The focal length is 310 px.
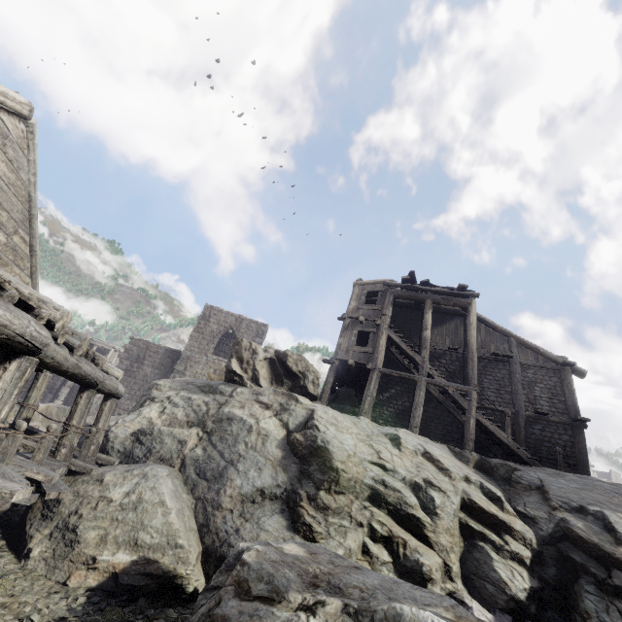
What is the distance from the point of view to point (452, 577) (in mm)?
8086

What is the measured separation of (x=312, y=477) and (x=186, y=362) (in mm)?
20082

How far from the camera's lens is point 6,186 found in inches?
252

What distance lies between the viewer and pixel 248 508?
839 centimetres

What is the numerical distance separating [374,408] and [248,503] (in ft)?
34.2

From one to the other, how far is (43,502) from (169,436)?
12.2ft

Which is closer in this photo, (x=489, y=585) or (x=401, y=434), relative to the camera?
(x=489, y=585)

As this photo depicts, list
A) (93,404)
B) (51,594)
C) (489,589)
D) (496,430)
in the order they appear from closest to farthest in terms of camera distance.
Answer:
(51,594)
(489,589)
(496,430)
(93,404)

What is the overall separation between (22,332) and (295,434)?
24.1 feet

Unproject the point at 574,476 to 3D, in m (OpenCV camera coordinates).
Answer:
(9.17, 5.76, 10.81)

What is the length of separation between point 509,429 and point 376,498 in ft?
28.4

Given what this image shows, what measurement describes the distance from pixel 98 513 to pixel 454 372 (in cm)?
1683

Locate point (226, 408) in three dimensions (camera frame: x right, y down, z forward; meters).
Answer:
(-3.08, 3.58, 11.39)

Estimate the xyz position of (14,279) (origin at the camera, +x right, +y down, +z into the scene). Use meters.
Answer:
(-5.14, -0.55, 5.39)

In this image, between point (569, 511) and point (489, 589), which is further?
point (569, 511)

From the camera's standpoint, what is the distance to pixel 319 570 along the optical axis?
3.52 meters

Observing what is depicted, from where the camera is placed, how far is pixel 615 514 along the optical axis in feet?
28.1

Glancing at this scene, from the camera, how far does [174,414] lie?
1207 cm

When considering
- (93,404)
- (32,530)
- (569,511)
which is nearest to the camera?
(32,530)

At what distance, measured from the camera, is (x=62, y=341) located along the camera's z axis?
6.32m

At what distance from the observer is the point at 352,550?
768cm

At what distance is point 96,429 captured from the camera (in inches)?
403

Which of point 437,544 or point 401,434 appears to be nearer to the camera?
point 437,544
